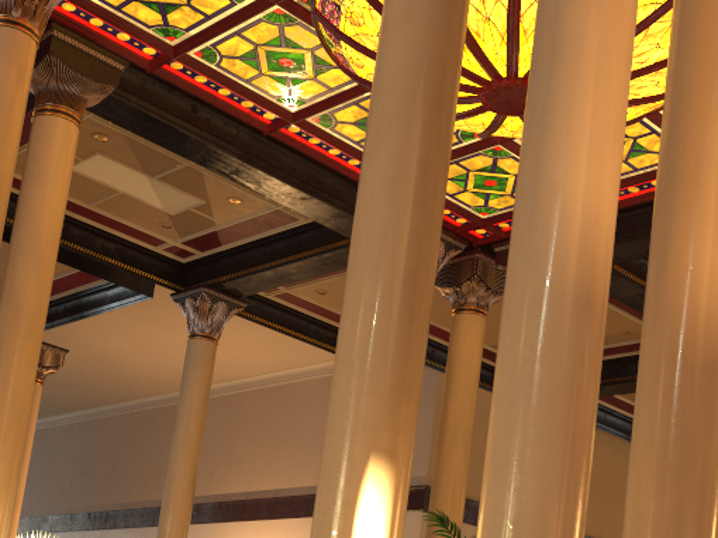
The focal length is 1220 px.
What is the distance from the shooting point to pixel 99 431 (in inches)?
878

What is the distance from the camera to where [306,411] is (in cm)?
1814

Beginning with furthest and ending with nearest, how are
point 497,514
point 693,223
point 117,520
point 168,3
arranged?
point 117,520, point 168,3, point 693,223, point 497,514

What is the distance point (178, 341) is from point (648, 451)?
1397 centimetres

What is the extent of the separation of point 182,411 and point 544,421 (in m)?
10.5

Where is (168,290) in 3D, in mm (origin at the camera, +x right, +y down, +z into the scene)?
(-2449, 286, 15935)

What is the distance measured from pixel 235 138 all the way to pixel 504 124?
105 inches

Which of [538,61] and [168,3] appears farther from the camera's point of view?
[168,3]

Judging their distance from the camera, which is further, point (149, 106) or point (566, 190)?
point (149, 106)

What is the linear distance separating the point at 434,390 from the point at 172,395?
6176 millimetres

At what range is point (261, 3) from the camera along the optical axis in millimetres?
9351

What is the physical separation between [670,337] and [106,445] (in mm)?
18476

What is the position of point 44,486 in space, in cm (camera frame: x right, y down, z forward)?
(-601, 412, 2316)

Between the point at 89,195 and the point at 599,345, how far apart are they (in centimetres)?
971

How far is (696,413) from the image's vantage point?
450cm

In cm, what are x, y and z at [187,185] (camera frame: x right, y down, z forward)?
(-171, -80, 1254)

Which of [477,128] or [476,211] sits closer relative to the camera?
[477,128]

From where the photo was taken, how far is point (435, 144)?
495cm

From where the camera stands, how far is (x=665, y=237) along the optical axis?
190 inches

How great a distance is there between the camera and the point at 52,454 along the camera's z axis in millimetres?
23301

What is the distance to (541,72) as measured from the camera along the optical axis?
4.42m

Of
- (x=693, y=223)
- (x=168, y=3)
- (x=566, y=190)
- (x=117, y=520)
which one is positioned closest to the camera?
(x=566, y=190)

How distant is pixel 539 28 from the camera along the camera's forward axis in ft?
14.8
